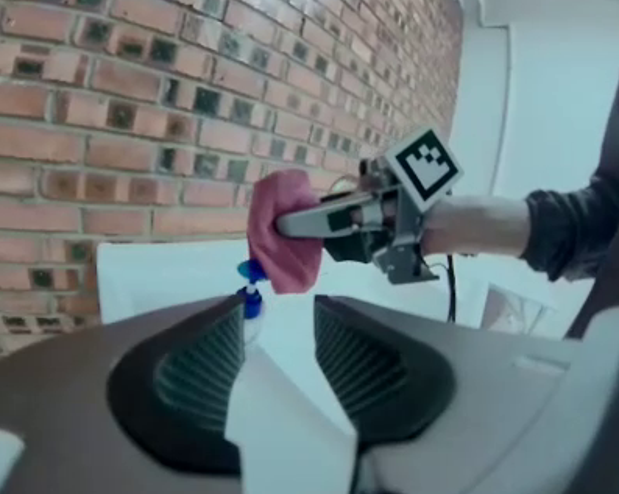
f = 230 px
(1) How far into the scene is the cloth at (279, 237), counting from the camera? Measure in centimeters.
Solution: 24.6 centimeters
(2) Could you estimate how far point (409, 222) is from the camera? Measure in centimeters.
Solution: 21.1 centimeters
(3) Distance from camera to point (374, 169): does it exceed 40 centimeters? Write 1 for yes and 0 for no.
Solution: 0
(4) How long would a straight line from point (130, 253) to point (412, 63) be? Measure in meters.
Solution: 1.224 meters
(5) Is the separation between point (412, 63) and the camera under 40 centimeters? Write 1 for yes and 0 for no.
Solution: 0
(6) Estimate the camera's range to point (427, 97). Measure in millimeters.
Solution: 1037 millimeters
